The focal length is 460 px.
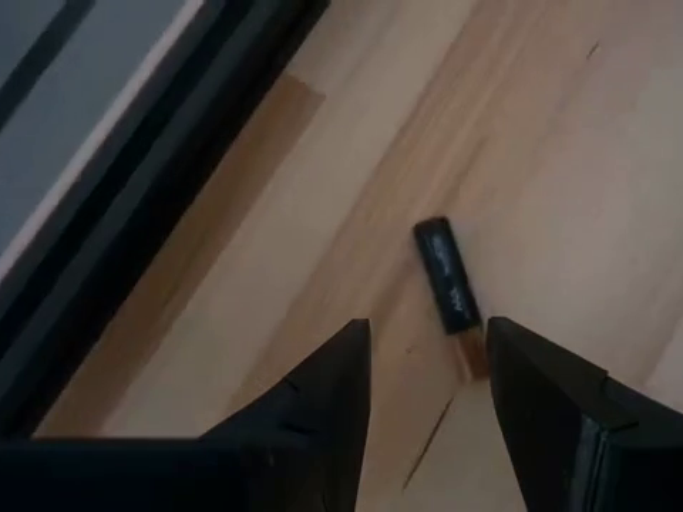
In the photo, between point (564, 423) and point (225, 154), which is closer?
point (564, 423)

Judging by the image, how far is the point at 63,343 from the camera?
12.8cm

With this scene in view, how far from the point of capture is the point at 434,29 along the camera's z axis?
0.436ft

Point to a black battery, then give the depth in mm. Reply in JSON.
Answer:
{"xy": [447, 275], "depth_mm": 117}

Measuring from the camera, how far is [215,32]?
0.410 feet

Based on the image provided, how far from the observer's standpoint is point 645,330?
0.111 meters

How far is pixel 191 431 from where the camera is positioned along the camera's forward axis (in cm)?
12.7

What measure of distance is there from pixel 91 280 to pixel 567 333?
12.5 cm

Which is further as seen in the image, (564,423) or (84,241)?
(84,241)

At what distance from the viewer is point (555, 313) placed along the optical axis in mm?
115

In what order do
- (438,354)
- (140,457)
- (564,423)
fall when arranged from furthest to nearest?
(438,354), (564,423), (140,457)

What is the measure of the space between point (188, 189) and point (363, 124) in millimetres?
53

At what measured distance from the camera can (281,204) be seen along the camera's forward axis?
132 millimetres

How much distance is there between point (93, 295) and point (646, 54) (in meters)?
0.165

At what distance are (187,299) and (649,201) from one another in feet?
0.422

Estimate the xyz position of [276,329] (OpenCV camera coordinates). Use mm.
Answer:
(-17, 20, 127)

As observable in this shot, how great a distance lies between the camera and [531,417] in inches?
3.05

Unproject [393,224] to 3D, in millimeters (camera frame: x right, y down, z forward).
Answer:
(14, -9, 126)
